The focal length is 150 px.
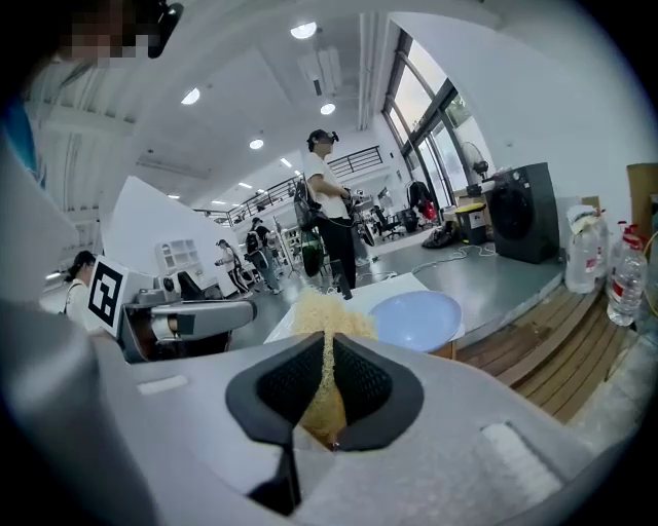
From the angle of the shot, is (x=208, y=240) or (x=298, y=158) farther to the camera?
(x=298, y=158)

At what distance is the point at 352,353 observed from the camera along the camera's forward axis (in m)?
0.078

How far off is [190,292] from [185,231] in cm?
258.2

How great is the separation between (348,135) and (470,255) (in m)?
6.100

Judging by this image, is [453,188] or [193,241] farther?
[193,241]

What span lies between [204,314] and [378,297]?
57.4cm

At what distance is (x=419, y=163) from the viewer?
349.3cm

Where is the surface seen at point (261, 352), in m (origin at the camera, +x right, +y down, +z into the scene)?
(-0.033, 0.047, 0.066)

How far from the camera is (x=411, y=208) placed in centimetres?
401.8

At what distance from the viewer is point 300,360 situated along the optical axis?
0.246ft

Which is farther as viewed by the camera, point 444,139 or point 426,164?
point 426,164

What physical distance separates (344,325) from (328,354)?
26 mm

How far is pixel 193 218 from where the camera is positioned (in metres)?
3.475

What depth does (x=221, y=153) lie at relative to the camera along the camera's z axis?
14.617 feet

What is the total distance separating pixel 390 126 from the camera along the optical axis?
411.3 centimetres

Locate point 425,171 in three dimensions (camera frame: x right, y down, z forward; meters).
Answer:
(2.567, -2.289, 3.401)

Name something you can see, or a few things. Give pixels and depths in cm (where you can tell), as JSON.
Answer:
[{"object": "light blue plate", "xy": [416, 317]}, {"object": "yellow sponge", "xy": [320, 313], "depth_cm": 12.0}]

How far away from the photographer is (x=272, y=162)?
216.82 inches
